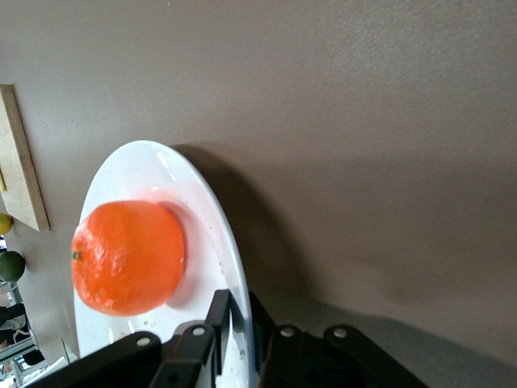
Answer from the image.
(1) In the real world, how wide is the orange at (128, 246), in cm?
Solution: 6.3 centimetres.
